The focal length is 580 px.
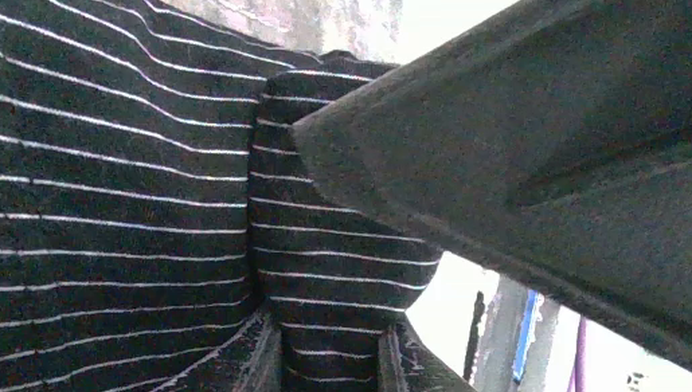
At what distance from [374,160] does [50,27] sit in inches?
2.06

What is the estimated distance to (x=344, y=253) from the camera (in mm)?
116

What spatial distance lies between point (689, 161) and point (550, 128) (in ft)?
0.055

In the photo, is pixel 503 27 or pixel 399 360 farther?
pixel 399 360

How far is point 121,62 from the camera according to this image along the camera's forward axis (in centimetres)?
9.9

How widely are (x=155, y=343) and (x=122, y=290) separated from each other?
0.014m

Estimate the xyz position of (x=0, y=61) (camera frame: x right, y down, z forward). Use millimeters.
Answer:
(-48, -19, 83)

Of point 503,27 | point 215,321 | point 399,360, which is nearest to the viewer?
point 503,27

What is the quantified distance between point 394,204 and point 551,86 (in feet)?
0.091

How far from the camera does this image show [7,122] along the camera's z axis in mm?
83

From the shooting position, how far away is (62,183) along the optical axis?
0.089 m

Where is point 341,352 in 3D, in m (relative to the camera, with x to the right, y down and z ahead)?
(-0.001, 0.027, 0.100)

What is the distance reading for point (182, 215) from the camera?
0.347 feet

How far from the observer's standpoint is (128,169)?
3.83 inches

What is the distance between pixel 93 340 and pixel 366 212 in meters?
0.052

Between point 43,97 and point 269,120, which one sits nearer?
point 43,97

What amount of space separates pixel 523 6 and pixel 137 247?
0.072m

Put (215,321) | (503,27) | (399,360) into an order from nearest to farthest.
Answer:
(503,27) < (399,360) < (215,321)

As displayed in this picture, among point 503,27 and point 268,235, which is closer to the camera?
point 503,27

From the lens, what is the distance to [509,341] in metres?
0.317

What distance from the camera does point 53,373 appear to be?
0.304 ft

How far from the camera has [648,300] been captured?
75 millimetres

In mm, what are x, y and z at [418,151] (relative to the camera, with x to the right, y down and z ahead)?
(10, -6, 83)
